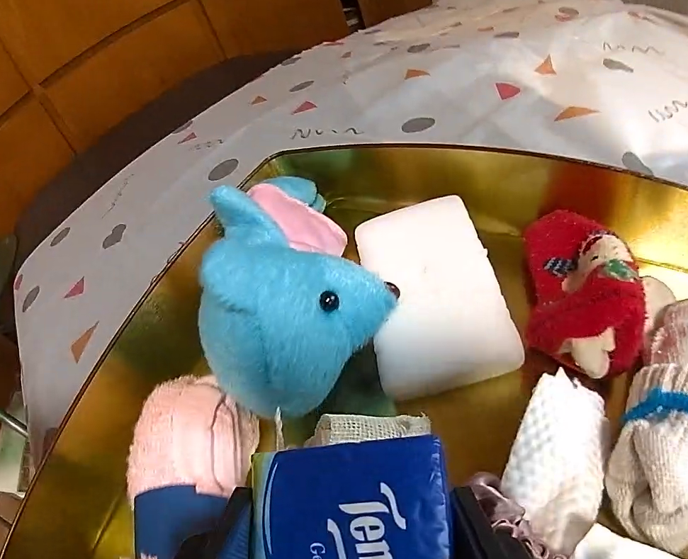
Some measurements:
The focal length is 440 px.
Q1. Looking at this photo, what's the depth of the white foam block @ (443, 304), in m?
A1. 0.175 m.

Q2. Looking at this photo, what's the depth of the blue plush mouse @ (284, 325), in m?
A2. 0.141 m.

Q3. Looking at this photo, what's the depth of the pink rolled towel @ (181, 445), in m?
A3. 0.149 m.

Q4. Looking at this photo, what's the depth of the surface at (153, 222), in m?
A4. 0.370 m.

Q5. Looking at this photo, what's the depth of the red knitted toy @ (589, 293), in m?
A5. 0.137 m.

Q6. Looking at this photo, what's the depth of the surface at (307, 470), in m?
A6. 0.100 m.

